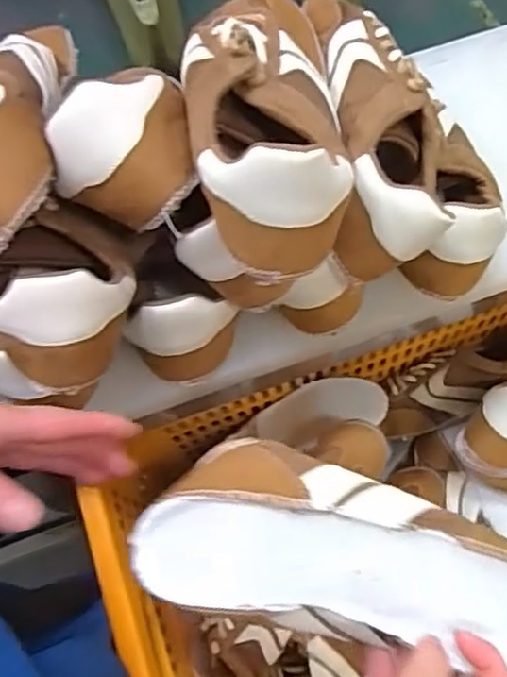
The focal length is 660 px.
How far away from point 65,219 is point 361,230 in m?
0.194

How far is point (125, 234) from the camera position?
1.615ft

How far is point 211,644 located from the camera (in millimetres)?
597

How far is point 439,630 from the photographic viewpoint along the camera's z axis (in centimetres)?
35.3

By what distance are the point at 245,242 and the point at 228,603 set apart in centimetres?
19.1

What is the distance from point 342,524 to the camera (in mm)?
324

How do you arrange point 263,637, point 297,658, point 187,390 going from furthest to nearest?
point 297,658
point 263,637
point 187,390

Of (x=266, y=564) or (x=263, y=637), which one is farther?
(x=263, y=637)

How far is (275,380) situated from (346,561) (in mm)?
240

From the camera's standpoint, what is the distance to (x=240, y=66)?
37.6cm

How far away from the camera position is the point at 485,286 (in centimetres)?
53.0

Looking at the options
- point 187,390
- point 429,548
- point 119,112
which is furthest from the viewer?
point 187,390

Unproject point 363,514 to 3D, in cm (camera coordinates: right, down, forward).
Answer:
(5.4, 8.6, 31.9)

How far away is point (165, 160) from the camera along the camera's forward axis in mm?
386

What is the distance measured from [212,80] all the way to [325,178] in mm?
94

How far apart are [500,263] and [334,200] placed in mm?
242

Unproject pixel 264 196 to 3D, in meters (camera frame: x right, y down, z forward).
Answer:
(0.006, -0.073, 0.343)

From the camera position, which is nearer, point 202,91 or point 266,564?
point 266,564

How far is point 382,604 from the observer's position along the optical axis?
0.346 m

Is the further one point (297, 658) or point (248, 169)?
point (297, 658)

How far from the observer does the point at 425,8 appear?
2.325 feet

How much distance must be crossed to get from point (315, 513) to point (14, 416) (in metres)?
0.155

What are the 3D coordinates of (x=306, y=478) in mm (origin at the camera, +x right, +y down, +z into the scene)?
(27, 70, 327)
